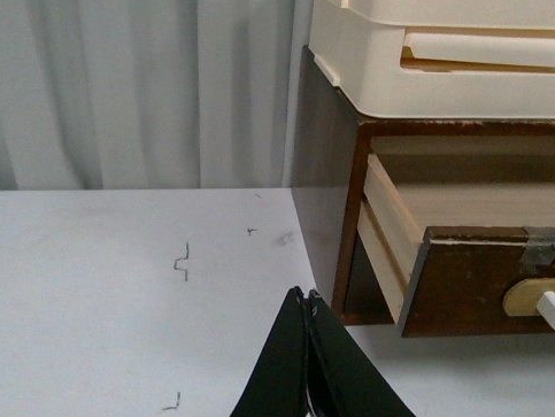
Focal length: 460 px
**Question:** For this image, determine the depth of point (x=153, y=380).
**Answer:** 0.401 meters.

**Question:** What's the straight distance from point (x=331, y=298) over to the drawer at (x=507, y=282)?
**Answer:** 0.187 meters.

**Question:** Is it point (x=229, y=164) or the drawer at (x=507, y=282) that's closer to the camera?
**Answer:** The drawer at (x=507, y=282).

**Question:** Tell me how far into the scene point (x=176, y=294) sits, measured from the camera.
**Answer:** 0.495 meters.

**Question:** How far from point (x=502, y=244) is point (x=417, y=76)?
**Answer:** 0.146 meters.

